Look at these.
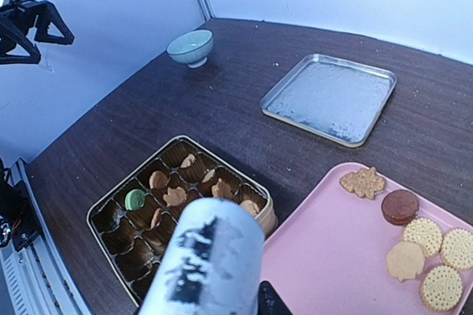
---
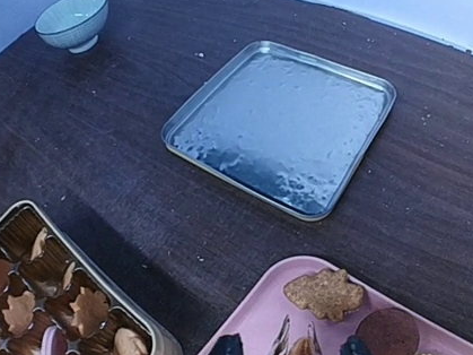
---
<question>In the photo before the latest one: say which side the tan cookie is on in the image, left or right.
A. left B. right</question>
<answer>B. right</answer>
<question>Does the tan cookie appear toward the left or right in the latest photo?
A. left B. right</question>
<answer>B. right</answer>
